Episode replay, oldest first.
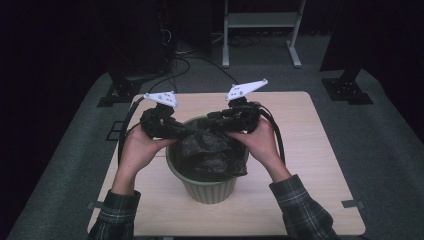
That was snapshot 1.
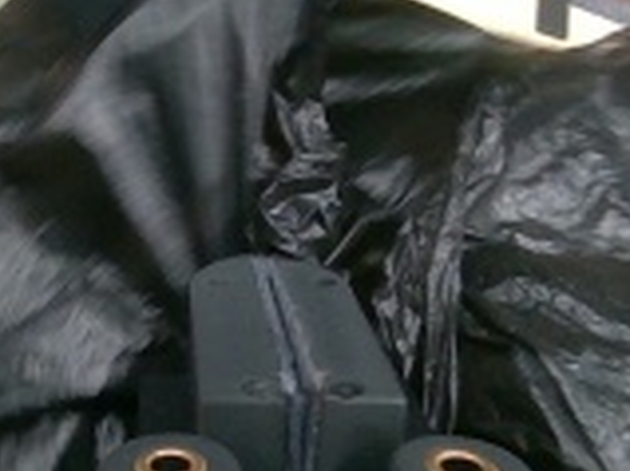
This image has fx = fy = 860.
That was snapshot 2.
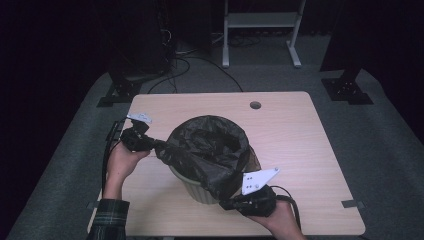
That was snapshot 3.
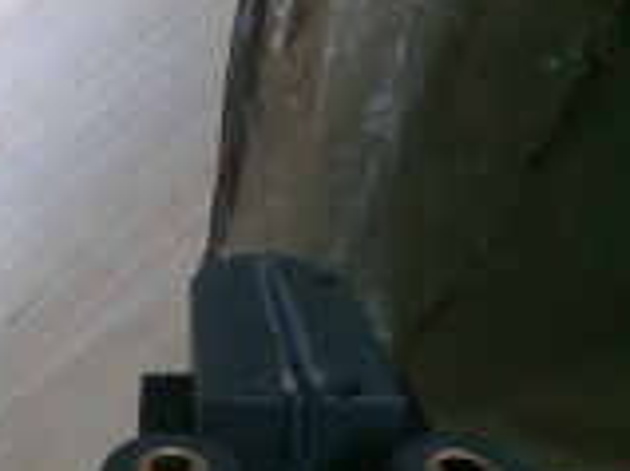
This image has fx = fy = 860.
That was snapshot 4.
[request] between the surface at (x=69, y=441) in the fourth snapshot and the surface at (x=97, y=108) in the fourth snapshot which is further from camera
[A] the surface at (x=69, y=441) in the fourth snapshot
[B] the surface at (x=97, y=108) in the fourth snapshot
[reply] [B] the surface at (x=97, y=108) in the fourth snapshot
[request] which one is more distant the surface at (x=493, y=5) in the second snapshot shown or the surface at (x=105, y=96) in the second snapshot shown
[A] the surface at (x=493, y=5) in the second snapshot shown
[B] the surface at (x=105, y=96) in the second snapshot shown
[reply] [A] the surface at (x=493, y=5) in the second snapshot shown
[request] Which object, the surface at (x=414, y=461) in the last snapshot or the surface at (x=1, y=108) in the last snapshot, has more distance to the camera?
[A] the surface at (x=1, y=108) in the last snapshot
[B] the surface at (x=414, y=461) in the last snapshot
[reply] [A] the surface at (x=1, y=108) in the last snapshot
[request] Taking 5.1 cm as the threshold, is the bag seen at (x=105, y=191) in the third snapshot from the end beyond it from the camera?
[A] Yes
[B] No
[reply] [A] Yes
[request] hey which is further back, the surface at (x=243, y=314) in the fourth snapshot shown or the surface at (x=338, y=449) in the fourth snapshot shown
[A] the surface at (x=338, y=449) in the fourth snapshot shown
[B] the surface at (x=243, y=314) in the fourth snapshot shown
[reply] [B] the surface at (x=243, y=314) in the fourth snapshot shown
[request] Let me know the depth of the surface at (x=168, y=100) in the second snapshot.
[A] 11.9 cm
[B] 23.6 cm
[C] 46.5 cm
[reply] [A] 11.9 cm
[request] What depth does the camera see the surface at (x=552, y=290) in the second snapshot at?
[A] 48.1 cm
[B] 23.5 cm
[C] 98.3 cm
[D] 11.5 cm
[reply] [D] 11.5 cm
